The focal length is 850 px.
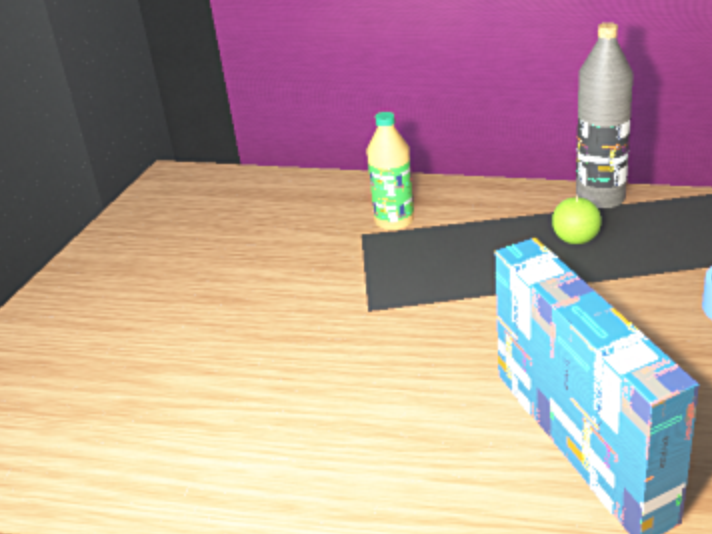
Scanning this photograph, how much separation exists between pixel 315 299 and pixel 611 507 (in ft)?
1.80

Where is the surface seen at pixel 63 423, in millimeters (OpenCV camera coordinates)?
(-349, 186, 1135)

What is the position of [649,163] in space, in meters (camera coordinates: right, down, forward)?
(0.655, -0.229, 1.807)

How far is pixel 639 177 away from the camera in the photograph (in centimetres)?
183.3

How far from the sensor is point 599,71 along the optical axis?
127.4cm

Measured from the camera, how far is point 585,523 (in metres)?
0.90

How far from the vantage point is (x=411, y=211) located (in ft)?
4.66

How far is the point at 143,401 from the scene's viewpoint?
1.15m

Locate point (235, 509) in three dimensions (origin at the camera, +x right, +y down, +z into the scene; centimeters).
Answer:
(-12.4, 25.9, 98.3)

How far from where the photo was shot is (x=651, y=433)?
773 mm

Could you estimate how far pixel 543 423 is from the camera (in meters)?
1.00

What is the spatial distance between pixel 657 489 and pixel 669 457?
1.56 inches

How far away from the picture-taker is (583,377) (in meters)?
0.87

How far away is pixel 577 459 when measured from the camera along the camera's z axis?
3.093 feet
